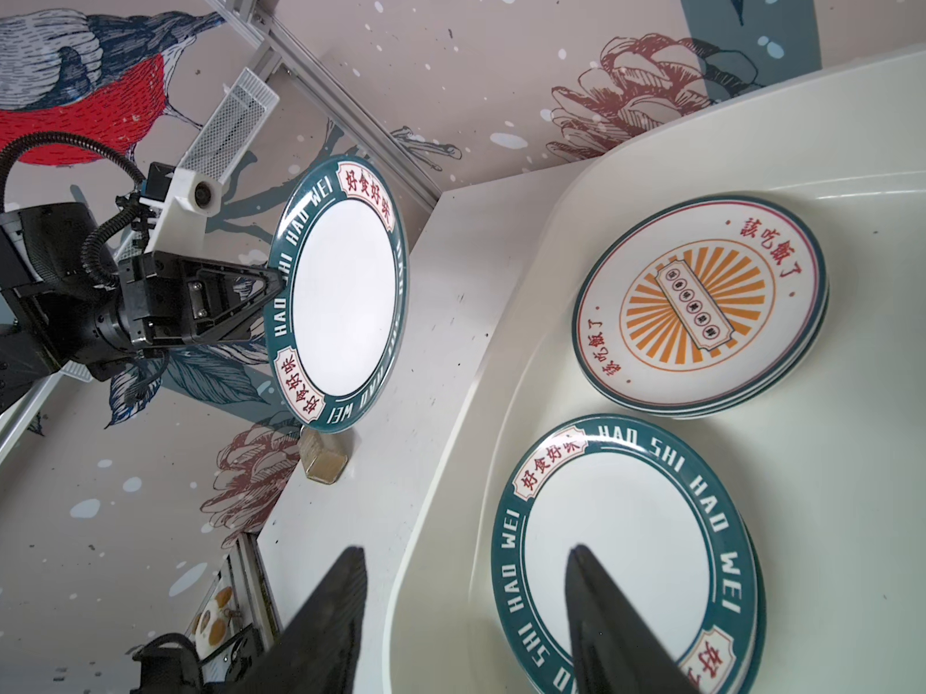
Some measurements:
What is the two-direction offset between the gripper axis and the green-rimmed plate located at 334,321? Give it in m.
Left 0.099 m and down 0.030 m.
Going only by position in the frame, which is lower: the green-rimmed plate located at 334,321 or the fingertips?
The fingertips.
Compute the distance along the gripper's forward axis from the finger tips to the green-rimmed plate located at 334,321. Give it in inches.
Approximately 8.1 in.
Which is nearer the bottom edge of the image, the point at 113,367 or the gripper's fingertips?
The gripper's fingertips.
